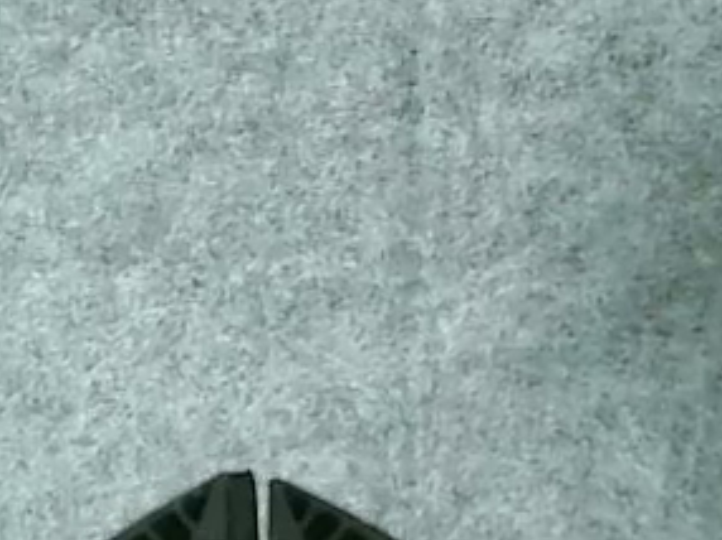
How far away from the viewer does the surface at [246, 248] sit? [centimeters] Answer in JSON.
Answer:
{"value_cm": 21.4}
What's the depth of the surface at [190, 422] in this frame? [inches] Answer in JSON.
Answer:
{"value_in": 8.6}
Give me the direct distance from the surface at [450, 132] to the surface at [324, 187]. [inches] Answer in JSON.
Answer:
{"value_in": 1.0}
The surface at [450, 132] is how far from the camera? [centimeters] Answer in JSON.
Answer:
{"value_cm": 21.0}
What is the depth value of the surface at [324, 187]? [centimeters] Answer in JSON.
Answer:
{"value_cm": 21.2}
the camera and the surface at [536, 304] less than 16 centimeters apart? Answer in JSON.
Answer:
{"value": false}
